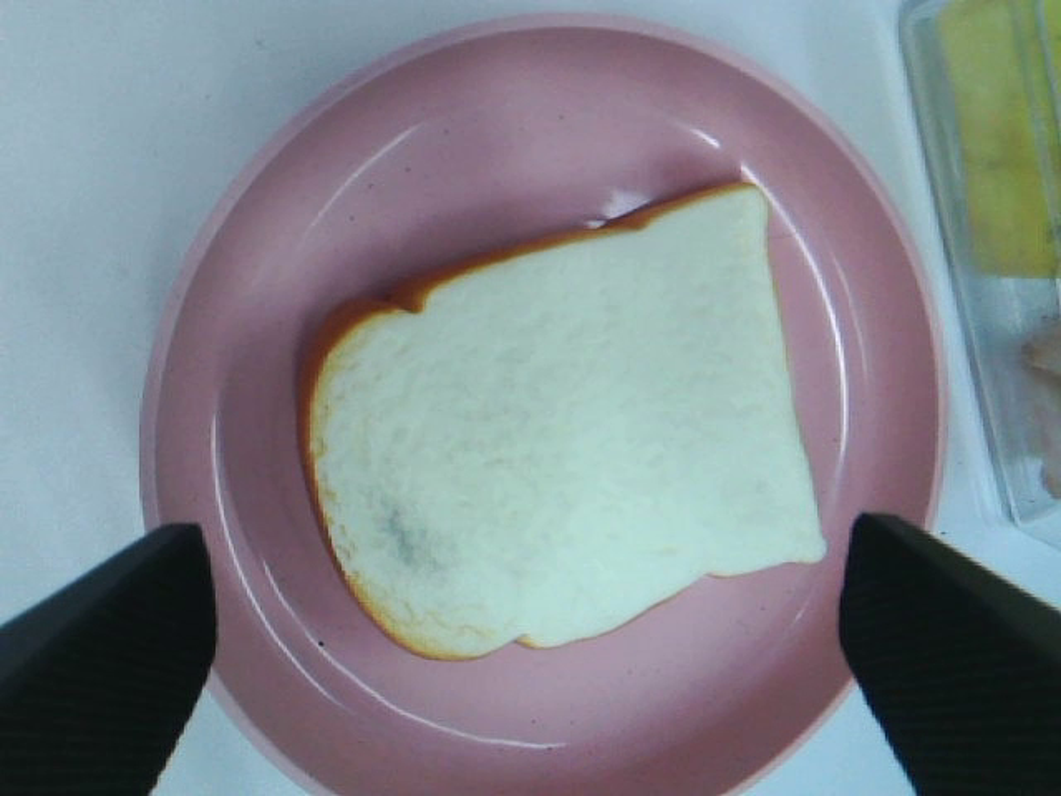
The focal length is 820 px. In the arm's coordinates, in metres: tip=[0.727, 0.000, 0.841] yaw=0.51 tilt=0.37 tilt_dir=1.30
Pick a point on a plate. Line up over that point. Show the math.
Plate: pixel (494, 133)
Going straight down, the gripper lands at: (433, 457)
Gap right in the picture ≈ 0.019 m
Gap up in the picture ≈ 0.081 m
Picture right, in the arm's axes = (cos(yaw), sin(yaw)) = (cos(0.51), sin(0.51)) = (0.873, 0.488)
Picture up, in the arm's axes = (-sin(yaw), cos(yaw)) = (-0.488, 0.873)
Move = gap right × picture right + gap up × picture up = 0.019 × (0.873, 0.488) + 0.081 × (-0.488, 0.873) = (-0.023, 0.080) m
Target = tip + move = (0.727, 0.000) + (-0.023, 0.080) = (0.704, 0.080) m
Length of the move = √((-0.023)² + 0.080²) = 0.083 m
Lined up before moving (within 0.02 m)? 0.083 ≥ 0.02, so no
